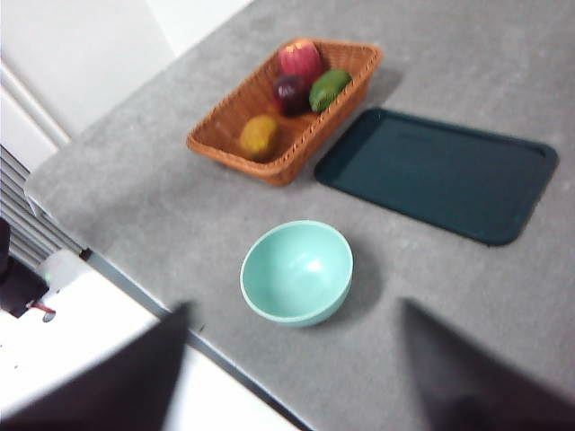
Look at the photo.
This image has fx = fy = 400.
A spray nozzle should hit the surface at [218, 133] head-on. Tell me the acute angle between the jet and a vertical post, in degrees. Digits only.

70

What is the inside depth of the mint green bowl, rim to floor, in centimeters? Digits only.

5.1

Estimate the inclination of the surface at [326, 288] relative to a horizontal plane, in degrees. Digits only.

9

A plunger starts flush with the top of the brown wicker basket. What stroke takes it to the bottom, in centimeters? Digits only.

5.2

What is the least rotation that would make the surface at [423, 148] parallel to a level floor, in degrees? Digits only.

1

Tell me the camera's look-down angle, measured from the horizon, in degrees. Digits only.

48

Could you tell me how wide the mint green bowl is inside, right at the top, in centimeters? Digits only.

11.1

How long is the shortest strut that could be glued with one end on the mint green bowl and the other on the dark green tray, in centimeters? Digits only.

8.7

